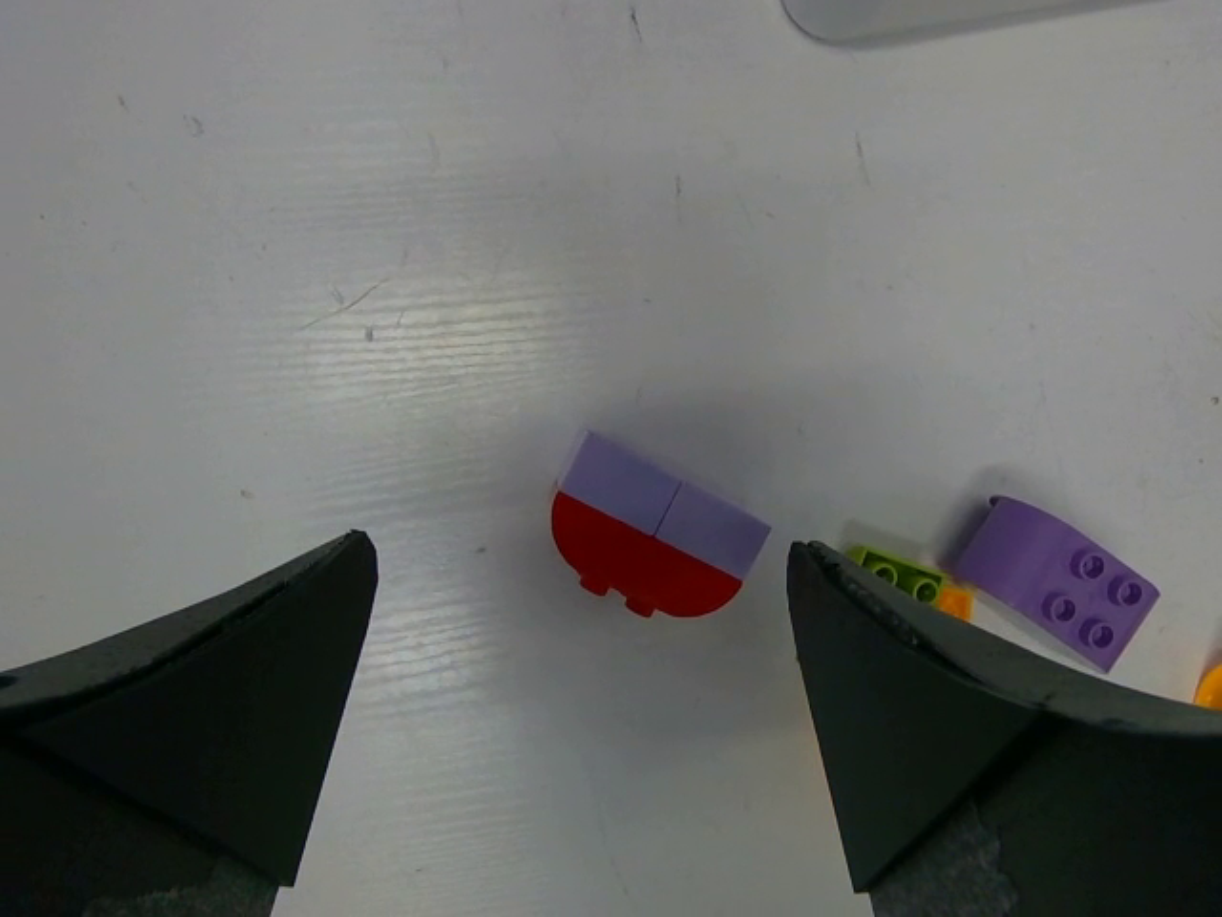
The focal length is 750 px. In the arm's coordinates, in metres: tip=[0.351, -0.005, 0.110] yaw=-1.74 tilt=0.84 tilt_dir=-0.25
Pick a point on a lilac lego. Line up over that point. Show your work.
Lilac lego: at (1054, 579)
Going straight down, the gripper lands at: (567, 510)
Error right in the picture ≈ 0.153 m
Error up in the picture ≈ -0.021 m
Picture right, in the arm's axes = (cos(yaw), sin(yaw)) = (cos(-1.74), sin(-1.74)) = (-0.168, -0.986)
Picture up, in the arm's axes = (-sin(yaw), cos(yaw)) = (0.986, -0.168)
Move = error right × picture right + error up × picture up = 0.153 × (-0.168, -0.986) + (-0.021) × (0.986, -0.168) = (-0.046, -0.147) m
New position = tip + move = (0.351, -0.005) + (-0.046, -0.147) = (0.305, -0.152) m
Distance to move = √((-0.046)² + (-0.147)²) = 0.154 m
Lined up before moving (within 0.02 m)? 0.154 ≥ 0.02, so no
